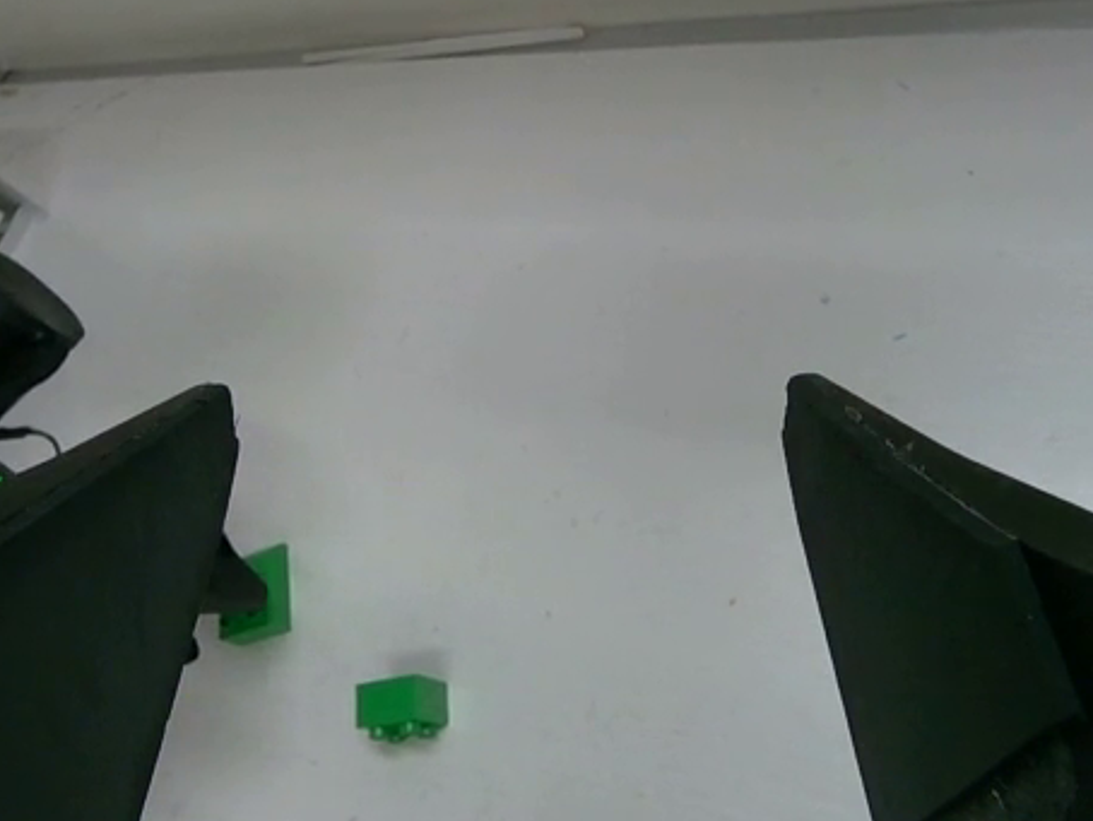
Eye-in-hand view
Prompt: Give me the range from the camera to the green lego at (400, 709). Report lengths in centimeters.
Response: The depth is 42 centimeters.

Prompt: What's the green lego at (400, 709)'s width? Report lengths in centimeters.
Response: Looks like 3 centimeters.

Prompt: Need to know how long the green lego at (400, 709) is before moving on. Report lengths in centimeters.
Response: 4 centimeters or so.

